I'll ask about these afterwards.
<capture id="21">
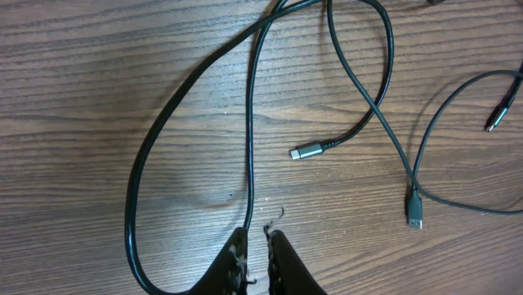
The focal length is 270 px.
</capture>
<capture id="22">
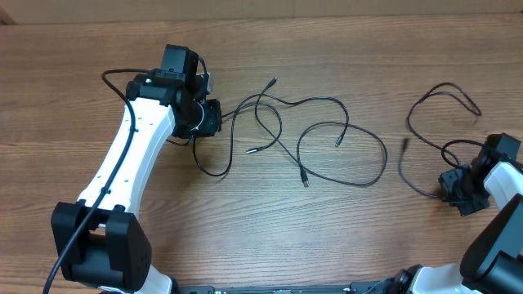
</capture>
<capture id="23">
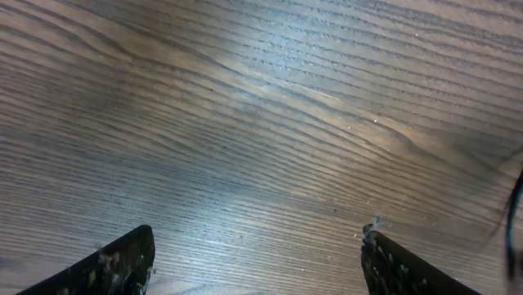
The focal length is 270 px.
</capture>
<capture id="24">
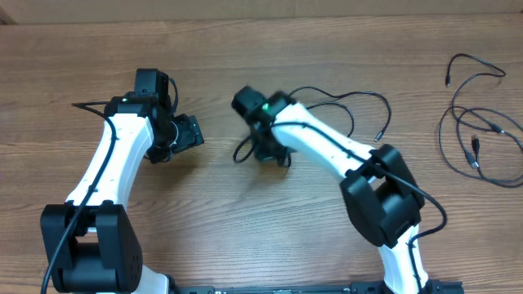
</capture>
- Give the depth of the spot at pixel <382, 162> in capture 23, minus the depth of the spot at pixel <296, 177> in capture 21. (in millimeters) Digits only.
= -53
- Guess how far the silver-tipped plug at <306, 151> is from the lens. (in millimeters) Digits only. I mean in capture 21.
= 239
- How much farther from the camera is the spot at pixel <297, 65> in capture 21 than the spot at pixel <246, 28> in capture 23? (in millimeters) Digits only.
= 72
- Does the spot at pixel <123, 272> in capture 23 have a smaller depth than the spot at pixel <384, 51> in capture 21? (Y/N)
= Y
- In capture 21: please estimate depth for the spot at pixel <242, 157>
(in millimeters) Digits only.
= 229
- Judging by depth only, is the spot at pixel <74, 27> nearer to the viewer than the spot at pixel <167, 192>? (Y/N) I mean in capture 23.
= Y
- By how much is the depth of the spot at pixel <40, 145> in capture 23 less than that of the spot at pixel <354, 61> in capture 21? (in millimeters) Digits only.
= 83
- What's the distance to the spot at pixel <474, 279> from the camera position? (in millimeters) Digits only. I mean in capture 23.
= 259
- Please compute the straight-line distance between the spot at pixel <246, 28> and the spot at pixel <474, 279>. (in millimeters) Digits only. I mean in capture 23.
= 314
